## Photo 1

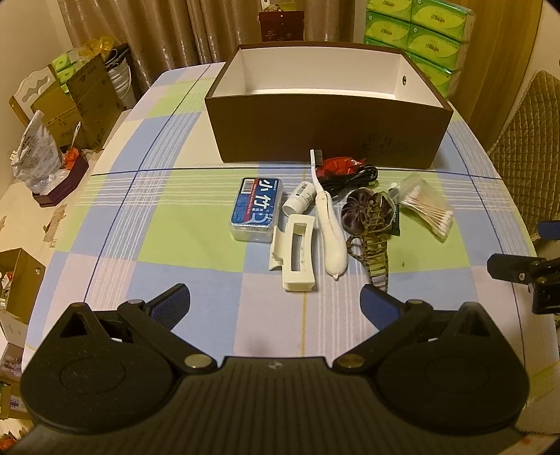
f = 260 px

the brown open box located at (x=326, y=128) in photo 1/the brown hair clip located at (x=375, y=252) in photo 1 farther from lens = The brown open box.
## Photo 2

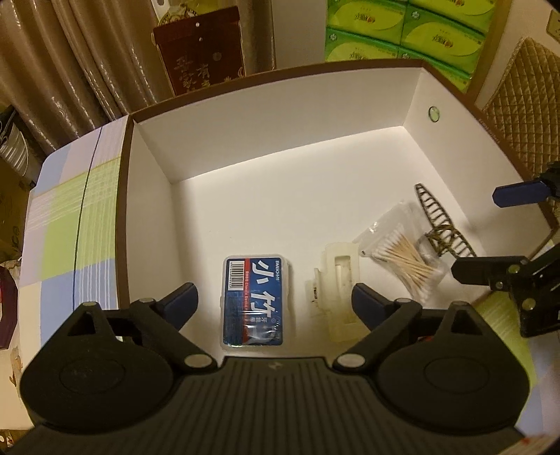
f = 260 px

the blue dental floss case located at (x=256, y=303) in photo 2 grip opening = 0.048 m.
